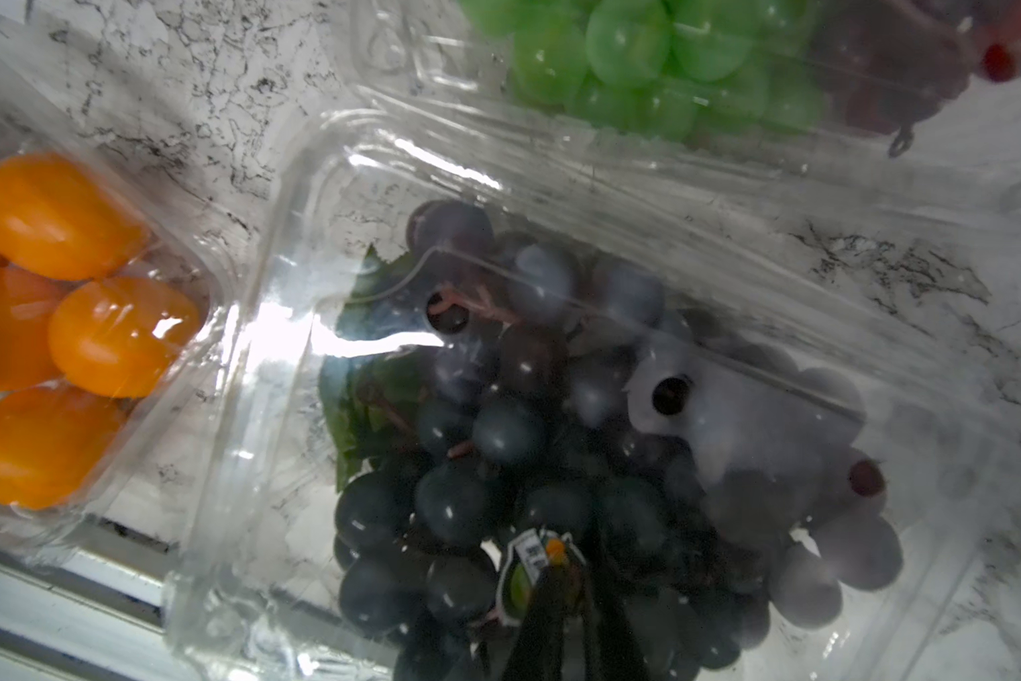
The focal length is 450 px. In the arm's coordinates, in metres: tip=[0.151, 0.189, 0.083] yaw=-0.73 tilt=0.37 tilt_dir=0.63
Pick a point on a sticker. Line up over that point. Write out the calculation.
Sticker: pixel (532, 567)
Going straight down, the gripper lands at: (562, 462)
Gap right in the picture ≈ -0.010 m
Gap up in the picture ≈ 0.008 m, after correcting for the viewing angle (in raw pixels, the point is below the landing spot)
Picture right, in the arm's axes = (cos(yaw), sin(yaw)) = (cos(-0.73), sin(-0.73)) = (0.745, -0.667)
Picture up, in the arm's axes = (-sin(yaw), cos(yaw)) = (0.667, 0.745)
Move = gap right · picture right + gap up · picture up = -0.010 · (0.745, -0.667) + 0.008 · (0.667, 0.745) = (-0.002, 0.013) m
Goal = tip + move = (0.151, 0.189) + (-0.002, 0.013) = (0.149, 0.202) m
Distance to move = √((-0.002)² + 0.013²) = 0.013 m
Lined up before moving (within 0.02 m)? 0.013 < 0.02, so yes
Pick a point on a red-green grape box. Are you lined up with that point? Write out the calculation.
Red-green grape box: pixel (645, 34)
Going straight down, the gripper lands at: (562, 462)
Gap right in the picture ≈ 0.014 m
Gap up in the picture ≈ 0.110 m
Picture right, in the arm's axes = (cos(yaw), sin(yaw)) = (cos(-0.73), sin(-0.73)) = (0.745, -0.667)
Picture up, in the arm's axes = (-sin(yaw), cos(yaw)) = (0.667, 0.745)
Move = gap right · picture right + gap up · picture up = 0.014 · (0.745, -0.667) + 0.110 · (0.667, 0.745) = (0.084, 0.073) m
Goal = tip + move = (0.151, 0.189) + (0.084, 0.073) = (0.235, 0.262) m
Distance to move = √(0.084² + 0.073²) = 0.111 m
Lined up (within 0.02 m)? 0.111 ≥ 0.02, so no
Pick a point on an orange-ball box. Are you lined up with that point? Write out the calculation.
Orange-ball box: pixel (59, 333)
Going straight down, the gripper lands at: (562, 462)
Gap right in the picture ≈ -0.139 m
Gap up in the picture ≈ 0.047 m
Picture right, in the arm's axes = (cos(yaw), sin(yaw)) = (cos(-0.73), sin(-0.73)) = (0.745, -0.667)
Picture up, in the arm's axes = (-sin(yaw), cos(yaw)) = (0.667, 0.745)
Move = gap right · picture right + gap up · picture up = -0.139 · (0.745, -0.667) + 0.047 · (0.667, 0.745) = (-0.072, 0.128) m
Goal = tip + move = (0.151, 0.189) + (-0.072, 0.128) = (0.079, 0.317) m
Distance to move = √((-0.072)² + 0.128²) = 0.147 m
Lined up (within 0.02 m)? 0.147 ≥ 0.02, so no
